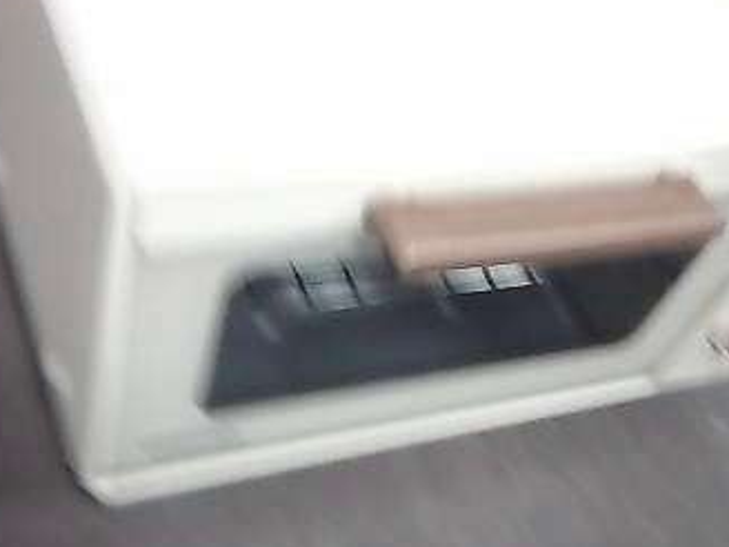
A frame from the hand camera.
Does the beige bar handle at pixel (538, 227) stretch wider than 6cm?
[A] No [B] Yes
[A] No
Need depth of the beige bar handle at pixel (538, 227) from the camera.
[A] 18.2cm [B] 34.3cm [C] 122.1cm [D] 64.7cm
[B] 34.3cm
